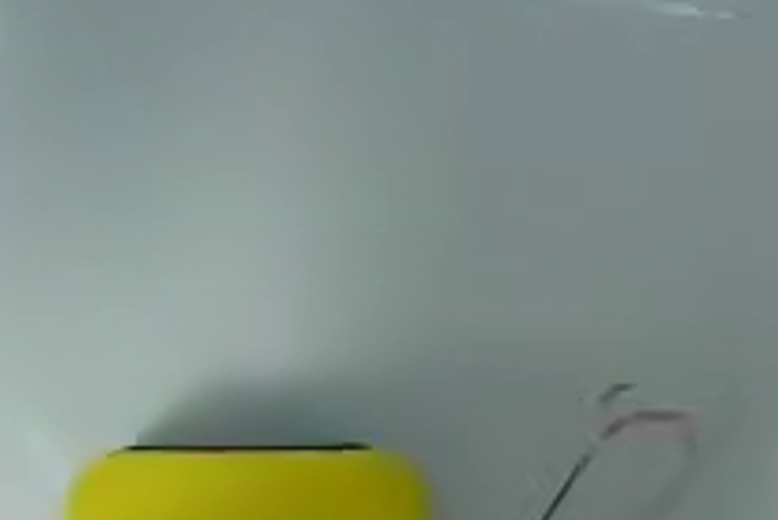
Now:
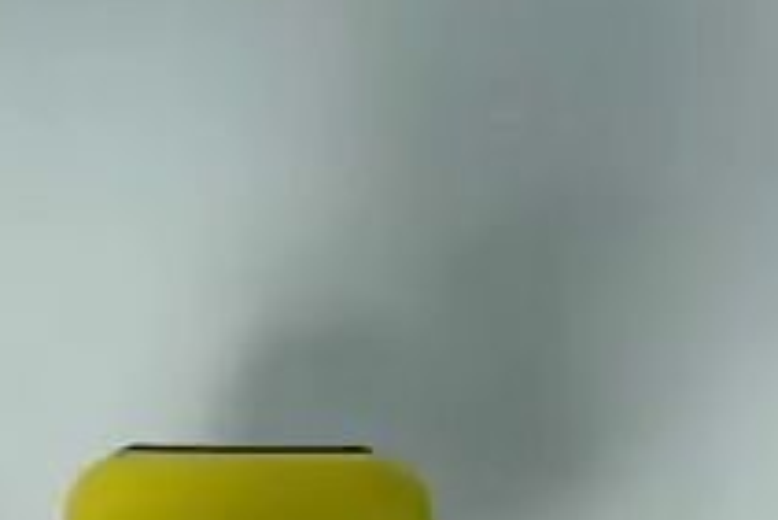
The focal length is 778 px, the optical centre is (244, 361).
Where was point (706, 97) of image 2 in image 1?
out of view
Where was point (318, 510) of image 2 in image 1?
moved
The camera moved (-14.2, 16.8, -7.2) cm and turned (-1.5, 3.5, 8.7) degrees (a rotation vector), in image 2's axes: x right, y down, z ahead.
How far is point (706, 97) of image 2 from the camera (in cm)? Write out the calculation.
In image 1: out of view, so can't triangulate
Estimated depth: about 19.3 cm
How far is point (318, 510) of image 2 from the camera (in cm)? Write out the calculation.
In image 1: it moved, so can't triangulate
Estimated depth: about 9.7 cm
